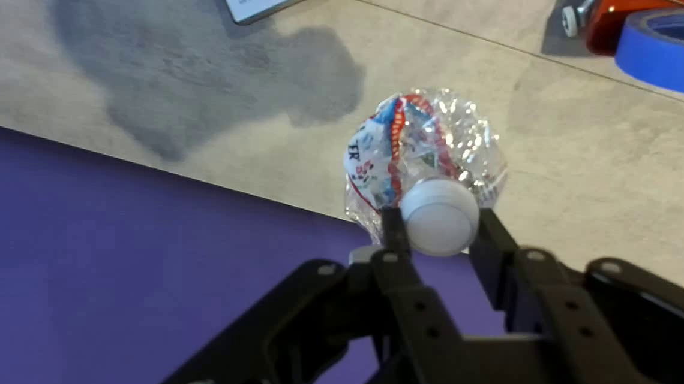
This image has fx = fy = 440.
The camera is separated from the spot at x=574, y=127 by 14.4 in.
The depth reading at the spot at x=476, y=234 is 6.3 in.
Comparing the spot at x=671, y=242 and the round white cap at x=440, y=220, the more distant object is the spot at x=671, y=242.
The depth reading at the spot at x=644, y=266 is 17.9 in.
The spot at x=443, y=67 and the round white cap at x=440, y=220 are 9.2 in apart.
